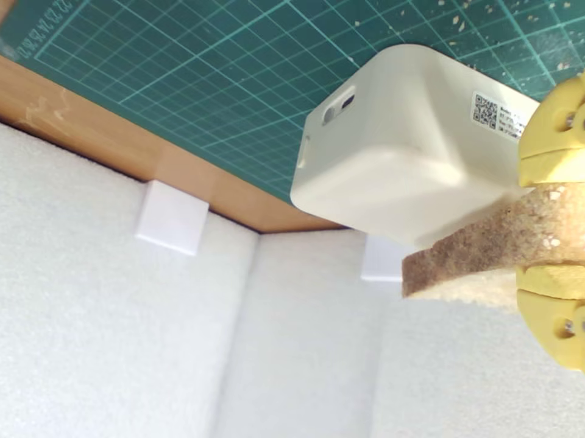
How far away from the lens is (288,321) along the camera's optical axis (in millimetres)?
498

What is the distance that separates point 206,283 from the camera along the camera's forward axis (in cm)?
52.2

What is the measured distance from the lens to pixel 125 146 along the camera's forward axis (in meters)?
0.401

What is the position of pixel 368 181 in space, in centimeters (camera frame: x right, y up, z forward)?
(3.7, 1.8, 22.4)

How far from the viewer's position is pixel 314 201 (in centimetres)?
26.2

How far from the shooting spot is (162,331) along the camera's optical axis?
0.480 meters

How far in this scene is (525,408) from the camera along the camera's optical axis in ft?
1.055

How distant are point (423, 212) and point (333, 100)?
0.256 feet

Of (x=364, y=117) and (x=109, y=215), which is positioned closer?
(x=364, y=117)

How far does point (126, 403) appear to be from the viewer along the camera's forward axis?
44.7 centimetres

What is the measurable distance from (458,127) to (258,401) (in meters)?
0.385

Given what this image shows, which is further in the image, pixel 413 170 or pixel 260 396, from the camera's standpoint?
pixel 260 396

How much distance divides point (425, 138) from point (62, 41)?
0.692 ft

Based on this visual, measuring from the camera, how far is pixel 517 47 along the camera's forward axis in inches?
7.95

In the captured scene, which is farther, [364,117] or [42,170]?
[42,170]

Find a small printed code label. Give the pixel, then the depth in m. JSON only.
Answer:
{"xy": [485, 110], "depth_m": 0.217}

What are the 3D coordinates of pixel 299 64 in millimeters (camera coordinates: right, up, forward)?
(4, 81, 243)

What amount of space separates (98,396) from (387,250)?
30.7 centimetres
